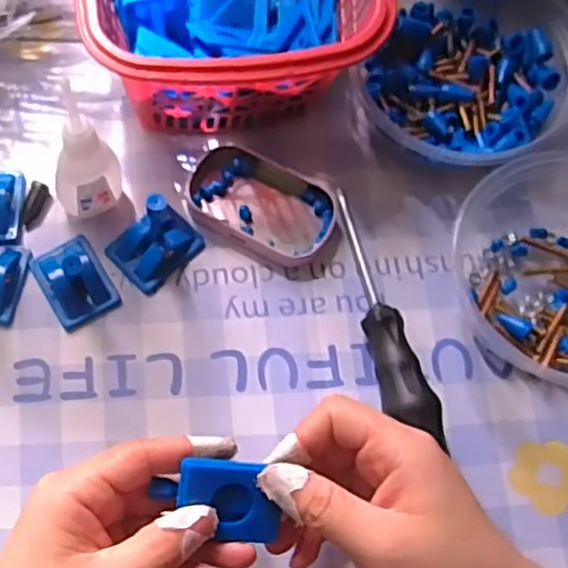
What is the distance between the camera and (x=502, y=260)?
387 millimetres

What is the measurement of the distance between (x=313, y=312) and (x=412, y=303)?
52 millimetres

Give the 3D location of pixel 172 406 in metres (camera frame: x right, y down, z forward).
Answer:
(-0.056, 0.061, 0.337)

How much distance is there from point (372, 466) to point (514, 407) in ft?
0.389

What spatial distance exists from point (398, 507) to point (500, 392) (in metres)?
0.123

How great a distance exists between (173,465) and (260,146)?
0.656 feet

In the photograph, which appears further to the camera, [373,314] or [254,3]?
[254,3]

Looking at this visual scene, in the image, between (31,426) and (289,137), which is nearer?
(31,426)

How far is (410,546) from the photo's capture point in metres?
0.254

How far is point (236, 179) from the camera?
1.287 ft

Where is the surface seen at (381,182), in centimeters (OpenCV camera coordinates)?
(5.1, -5.4, 40.5)

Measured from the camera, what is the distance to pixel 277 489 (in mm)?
267

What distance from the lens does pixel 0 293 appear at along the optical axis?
33.6 centimetres

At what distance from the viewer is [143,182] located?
0.385 metres

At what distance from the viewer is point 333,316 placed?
37.0 cm

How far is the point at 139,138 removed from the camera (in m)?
0.394

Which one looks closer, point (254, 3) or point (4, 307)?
point (4, 307)

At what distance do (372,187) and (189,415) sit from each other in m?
0.164

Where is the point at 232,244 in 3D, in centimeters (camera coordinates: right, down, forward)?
(-2.9, -2.1, 37.6)

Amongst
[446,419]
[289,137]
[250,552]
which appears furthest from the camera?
[289,137]

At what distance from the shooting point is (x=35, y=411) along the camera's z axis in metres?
0.325

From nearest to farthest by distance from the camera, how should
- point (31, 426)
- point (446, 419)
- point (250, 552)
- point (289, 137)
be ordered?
point (250, 552)
point (31, 426)
point (446, 419)
point (289, 137)

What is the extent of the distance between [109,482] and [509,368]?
8.49 inches
